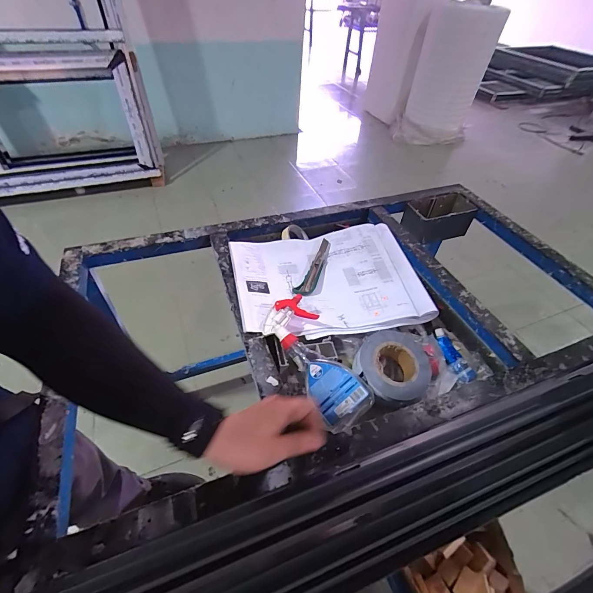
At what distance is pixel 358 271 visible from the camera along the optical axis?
806 millimetres

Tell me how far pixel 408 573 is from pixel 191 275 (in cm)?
166.0

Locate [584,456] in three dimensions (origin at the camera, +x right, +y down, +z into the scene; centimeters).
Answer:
(42.5, 23.6, 47.8)

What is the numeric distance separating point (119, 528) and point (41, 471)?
0.472ft

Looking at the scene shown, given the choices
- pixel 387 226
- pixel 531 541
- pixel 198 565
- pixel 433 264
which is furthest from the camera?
pixel 531 541

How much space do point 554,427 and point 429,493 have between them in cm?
22.1

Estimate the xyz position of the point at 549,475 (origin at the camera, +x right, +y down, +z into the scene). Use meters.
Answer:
(0.361, 0.256, 0.462)

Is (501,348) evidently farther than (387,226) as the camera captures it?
No

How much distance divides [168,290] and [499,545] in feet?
5.463

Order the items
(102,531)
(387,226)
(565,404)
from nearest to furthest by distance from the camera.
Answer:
(102,531), (565,404), (387,226)

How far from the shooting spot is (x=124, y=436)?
1.188 meters

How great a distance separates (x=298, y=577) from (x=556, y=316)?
2124mm

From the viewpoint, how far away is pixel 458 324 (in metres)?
0.748

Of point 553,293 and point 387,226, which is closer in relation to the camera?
point 387,226

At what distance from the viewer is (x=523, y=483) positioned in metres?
0.449

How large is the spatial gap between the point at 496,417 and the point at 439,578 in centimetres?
74.9

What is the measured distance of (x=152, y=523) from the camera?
42.1cm

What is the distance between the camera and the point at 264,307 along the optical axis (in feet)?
2.279

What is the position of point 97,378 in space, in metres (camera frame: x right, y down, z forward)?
(-0.222, 0.092, 0.362)

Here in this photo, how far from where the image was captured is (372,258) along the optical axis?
0.822 m

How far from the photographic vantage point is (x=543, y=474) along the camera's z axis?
46.0 centimetres

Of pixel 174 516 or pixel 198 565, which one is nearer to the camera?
pixel 198 565

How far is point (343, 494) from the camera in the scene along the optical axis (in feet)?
1.215
